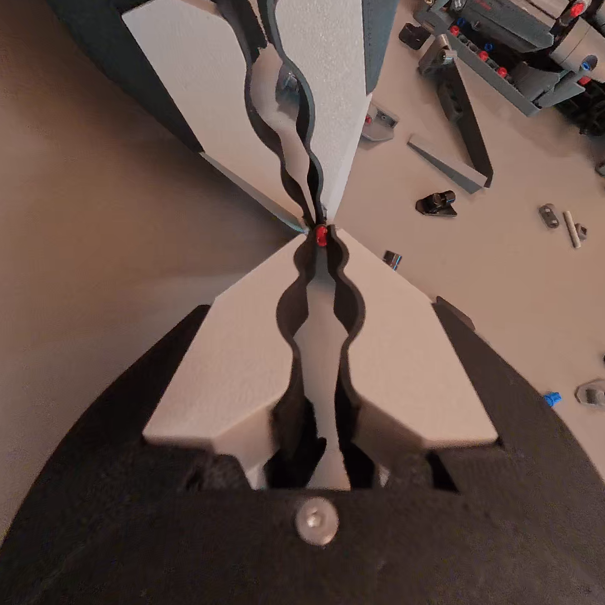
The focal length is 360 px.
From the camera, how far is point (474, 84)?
0.22m

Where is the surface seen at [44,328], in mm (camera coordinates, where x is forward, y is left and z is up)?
(141, 94, -8)

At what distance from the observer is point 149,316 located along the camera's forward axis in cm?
15.0

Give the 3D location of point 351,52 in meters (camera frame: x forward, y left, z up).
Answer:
(0.103, -0.015, 0.076)

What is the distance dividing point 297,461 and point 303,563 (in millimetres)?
110

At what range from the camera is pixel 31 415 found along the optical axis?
136 millimetres

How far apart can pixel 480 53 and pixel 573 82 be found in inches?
2.25

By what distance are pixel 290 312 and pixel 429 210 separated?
0.13 meters

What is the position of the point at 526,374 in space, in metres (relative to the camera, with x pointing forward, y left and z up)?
(0.190, -0.119, -0.036)

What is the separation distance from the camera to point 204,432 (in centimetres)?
6.8

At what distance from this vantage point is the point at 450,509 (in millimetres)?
53

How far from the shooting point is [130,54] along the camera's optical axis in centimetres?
9.4

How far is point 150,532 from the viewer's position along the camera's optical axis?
0.05 metres

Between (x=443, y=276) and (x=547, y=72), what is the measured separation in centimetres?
14.3

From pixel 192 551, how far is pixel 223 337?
0.04 meters

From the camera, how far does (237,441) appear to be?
68 millimetres

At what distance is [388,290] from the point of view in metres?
0.10
